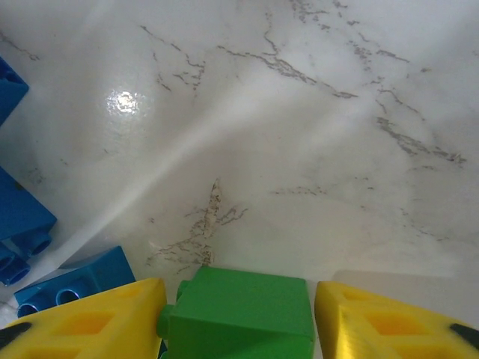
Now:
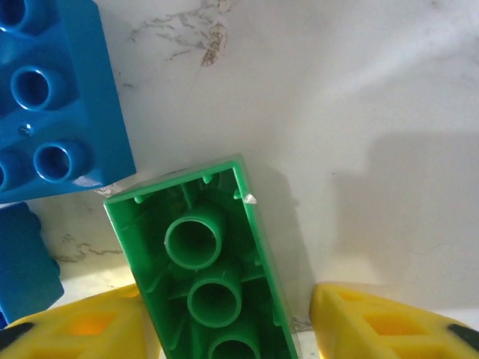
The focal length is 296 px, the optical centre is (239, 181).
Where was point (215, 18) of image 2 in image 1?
[203, 242]
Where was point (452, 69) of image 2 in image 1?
[390, 250]
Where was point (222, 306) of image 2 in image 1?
moved
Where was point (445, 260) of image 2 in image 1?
out of view
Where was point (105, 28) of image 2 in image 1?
[128, 260]
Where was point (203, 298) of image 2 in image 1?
moved
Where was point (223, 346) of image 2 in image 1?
out of view
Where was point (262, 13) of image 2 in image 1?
[235, 234]
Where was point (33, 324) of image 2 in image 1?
on the gripper
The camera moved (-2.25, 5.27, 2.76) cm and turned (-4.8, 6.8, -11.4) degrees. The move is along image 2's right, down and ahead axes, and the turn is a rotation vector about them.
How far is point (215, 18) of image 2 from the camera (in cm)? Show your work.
Match in image 1: (203, 242)
Lens distortion: small
Without the rotation = (203, 242) rotated by (4.8, -6.8, 11.4) degrees = (158, 206)
Disparity in y = 206 - 18 = 188 px
Pixels from centre = 206 - 181 = 25 px
Depth = (focal length * move down - pixels from centre * move ahead) / disparity = (296 * 5.27 - 25 * 2.76) / 188 = (1559.92 - 69) / 188 = 1490.92 / 188 = 7.9 cm
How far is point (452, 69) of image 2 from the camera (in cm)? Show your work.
Match in image 1: (390, 250)
Lens distortion: small
Without the rotation = (390, 250) rotated by (4.8, -6.8, 11.4) degrees = (333, 245)
Disparity in y = 245 - 69 = 176 px
Pixels from centre = 245 - 181 = 64 px
Depth = (focal length * move down - pixels from centre * move ahead) / disparity = (296 * 5.27 - 64 * 2.76) / 176 = (1559.92 - 176.64) / 176 = 1383.28 / 176 = 7.9 cm
